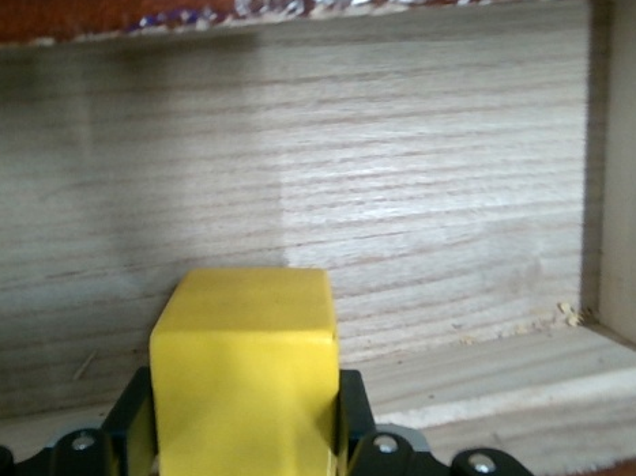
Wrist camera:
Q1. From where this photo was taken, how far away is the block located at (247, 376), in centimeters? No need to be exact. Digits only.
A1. 14

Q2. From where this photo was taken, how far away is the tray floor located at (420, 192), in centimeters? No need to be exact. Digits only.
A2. 22

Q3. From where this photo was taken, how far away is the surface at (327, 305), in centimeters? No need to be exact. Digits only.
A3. 16

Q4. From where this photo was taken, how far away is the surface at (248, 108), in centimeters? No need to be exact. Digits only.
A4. 19

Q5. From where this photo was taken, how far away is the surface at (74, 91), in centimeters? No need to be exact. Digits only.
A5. 18

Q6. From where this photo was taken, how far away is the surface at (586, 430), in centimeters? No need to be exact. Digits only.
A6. 20

